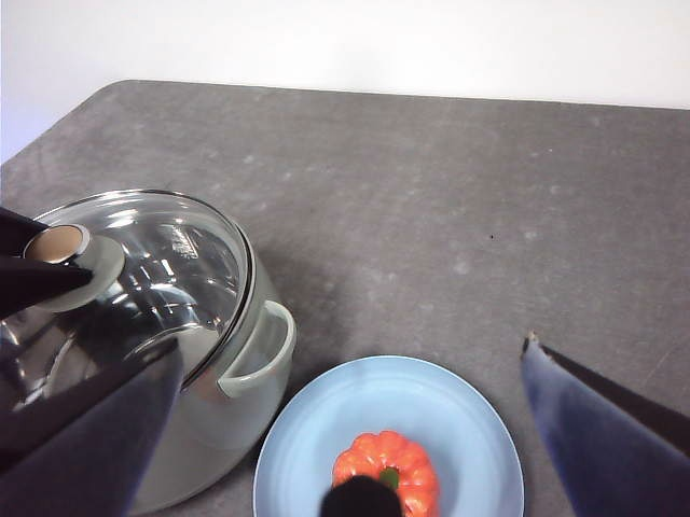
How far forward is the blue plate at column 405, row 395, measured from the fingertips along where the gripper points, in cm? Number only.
23.4
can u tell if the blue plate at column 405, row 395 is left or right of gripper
right
